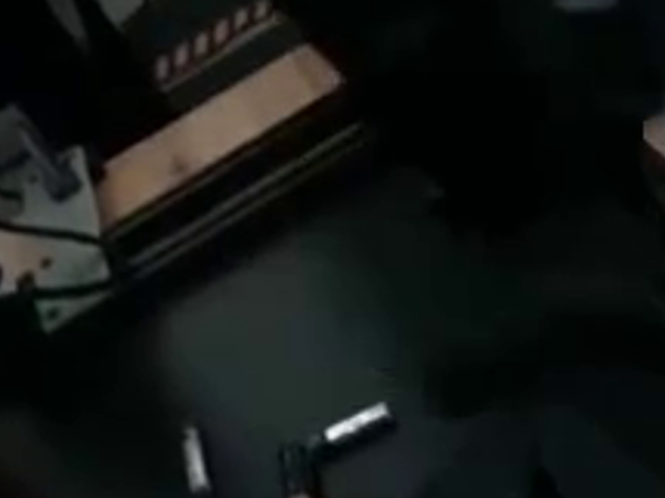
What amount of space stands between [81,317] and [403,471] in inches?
10.41

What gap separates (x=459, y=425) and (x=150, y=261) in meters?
0.264

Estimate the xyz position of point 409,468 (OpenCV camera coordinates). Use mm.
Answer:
(36, 101, 455)

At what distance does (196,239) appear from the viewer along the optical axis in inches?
25.23

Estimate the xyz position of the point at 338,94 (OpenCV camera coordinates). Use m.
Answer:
(0.005, -0.103, 0.683)

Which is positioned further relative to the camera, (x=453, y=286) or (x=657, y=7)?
(x=453, y=286)

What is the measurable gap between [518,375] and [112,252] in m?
0.306

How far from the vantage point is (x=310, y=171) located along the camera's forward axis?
25.28 inches

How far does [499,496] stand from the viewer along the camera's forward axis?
8.1cm

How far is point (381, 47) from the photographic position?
0.268 meters

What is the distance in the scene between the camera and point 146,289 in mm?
634

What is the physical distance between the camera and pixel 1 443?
597 millimetres

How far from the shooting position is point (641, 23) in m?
0.265

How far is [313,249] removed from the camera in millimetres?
596

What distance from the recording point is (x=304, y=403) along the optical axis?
511mm

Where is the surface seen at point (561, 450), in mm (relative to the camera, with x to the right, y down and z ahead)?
(21, 19, 92)

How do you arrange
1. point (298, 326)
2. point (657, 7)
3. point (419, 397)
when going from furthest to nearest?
1. point (298, 326)
2. point (419, 397)
3. point (657, 7)

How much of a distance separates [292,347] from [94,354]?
142mm

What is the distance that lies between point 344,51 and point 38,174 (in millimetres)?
532

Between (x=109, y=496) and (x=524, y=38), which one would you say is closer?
(x=524, y=38)

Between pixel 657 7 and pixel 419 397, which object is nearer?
pixel 657 7

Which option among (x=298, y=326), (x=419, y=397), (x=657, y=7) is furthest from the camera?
(x=298, y=326)
